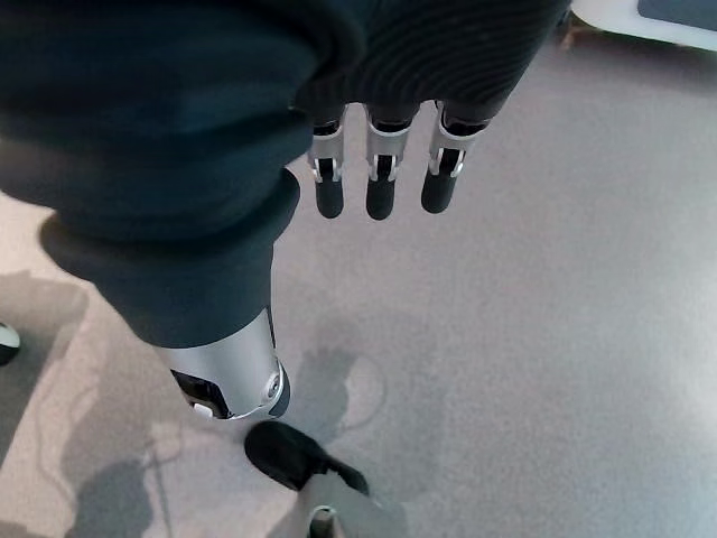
The photo places pixel (328, 378) at a depth of 58 cm.
Between pixel (317, 244) and pixel (303, 436), the one closer to the camera is pixel (303, 436).
Out of pixel (618, 322) and pixel (561, 147), closest to the camera is pixel (618, 322).
Looking through the camera, pixel (666, 401) is about 59 cm away.
The estimated depth of pixel (428, 281) from the camera is 65 cm.
The distance from pixel (561, 147) to pixel (428, 281) is 46 cm.
The distance separating pixel (317, 244) and pixel (618, 322) is roughly 56 cm.
